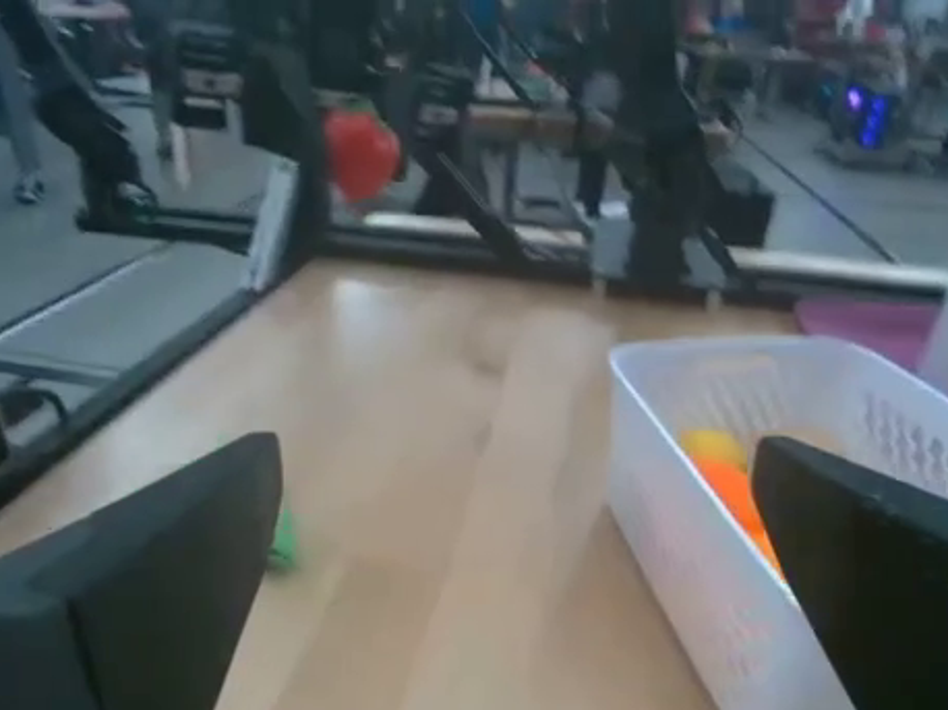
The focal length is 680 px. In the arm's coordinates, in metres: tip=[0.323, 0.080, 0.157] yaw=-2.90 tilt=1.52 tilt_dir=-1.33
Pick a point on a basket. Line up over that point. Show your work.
Basket: pixel (760, 386)
Where the gripper would land: below the picture
Offset right in the picture ~ 0.163 m
Offset up in the picture ~ 0.238 m
Picture right, in the arm's axes = (cos(yaw), sin(yaw)) = (cos(-2.90), sin(-2.90)) = (-0.971, -0.239)
Picture up, in the arm's axes = (-sin(yaw), cos(yaw)) = (0.239, -0.971)
Move = offset right * picture right + offset up * picture up = 0.163 * (-0.971, -0.239) + 0.238 * (0.239, -0.971) = (-0.101, -0.270) m
Goal = tip + move = (0.323, 0.080) + (-0.101, -0.270) = (0.222, -0.190) m
Distance to move = sqrt((-0.101)**2 + (-0.270)**2) = 0.288 m
Lined up before moving (within 0.02 m)? 0.288 >= 0.02, so no
